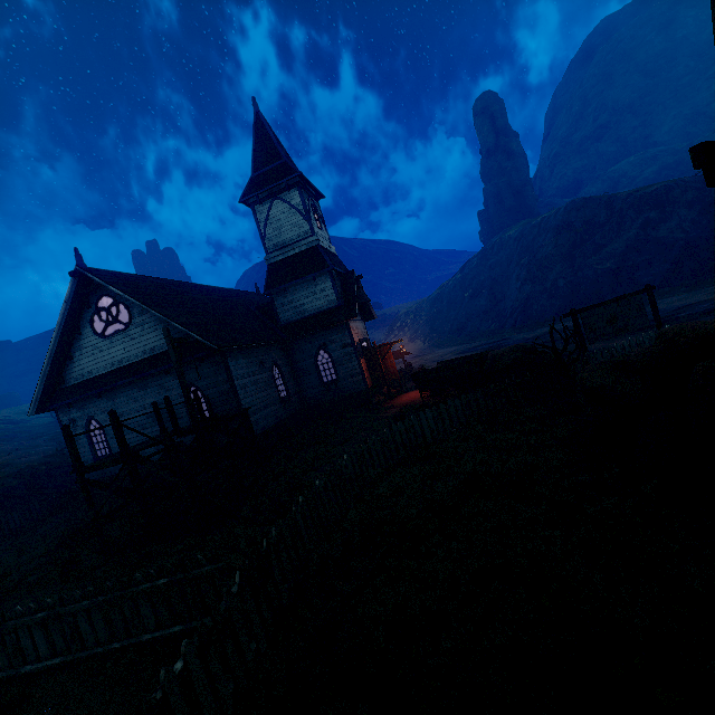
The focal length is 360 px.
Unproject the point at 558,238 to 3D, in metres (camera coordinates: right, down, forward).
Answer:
(23.47, -13.93, 41.84)

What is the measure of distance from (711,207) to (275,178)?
3691cm

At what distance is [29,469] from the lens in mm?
21516

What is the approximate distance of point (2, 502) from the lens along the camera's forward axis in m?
18.1

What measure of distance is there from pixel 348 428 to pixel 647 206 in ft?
125

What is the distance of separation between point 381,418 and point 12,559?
518 inches

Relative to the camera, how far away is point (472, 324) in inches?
2052

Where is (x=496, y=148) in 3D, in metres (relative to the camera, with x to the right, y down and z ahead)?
(26.85, -40.43, 69.00)

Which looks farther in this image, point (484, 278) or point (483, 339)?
point (484, 278)

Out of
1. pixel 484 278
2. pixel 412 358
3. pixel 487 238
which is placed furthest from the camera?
pixel 487 238

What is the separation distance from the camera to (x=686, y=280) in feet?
94.5

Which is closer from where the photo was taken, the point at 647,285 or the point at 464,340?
the point at 647,285

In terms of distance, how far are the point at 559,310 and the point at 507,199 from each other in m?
40.7

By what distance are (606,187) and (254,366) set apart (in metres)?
82.3

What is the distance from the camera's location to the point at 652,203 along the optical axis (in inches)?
1330

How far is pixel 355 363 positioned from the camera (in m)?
20.0

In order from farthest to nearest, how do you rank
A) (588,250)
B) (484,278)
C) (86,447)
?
(484,278) > (588,250) > (86,447)

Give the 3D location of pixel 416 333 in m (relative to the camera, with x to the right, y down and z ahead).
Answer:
(10.19, -4.17, 62.12)

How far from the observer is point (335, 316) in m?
19.5

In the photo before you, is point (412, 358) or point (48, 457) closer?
point (48, 457)

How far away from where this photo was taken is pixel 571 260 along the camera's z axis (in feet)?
126

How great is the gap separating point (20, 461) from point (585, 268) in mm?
50236

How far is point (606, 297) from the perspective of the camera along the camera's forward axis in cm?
3344
